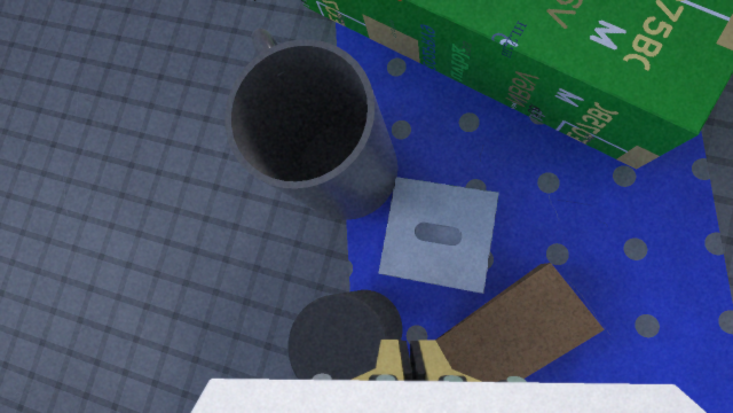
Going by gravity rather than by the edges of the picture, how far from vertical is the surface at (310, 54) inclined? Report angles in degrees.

0 deg

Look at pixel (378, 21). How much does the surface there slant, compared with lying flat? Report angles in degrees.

90 deg

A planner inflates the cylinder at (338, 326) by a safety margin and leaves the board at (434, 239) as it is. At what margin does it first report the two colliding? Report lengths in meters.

0.012 metres

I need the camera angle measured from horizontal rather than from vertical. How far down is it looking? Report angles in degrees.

78 deg

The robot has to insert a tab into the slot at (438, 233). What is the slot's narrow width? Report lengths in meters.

0.011 metres

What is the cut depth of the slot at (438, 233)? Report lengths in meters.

0.009 metres

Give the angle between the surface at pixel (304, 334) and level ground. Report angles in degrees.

0 deg

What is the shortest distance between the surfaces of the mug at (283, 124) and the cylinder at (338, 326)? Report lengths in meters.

0.045 metres

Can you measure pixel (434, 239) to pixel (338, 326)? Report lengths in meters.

0.099 metres

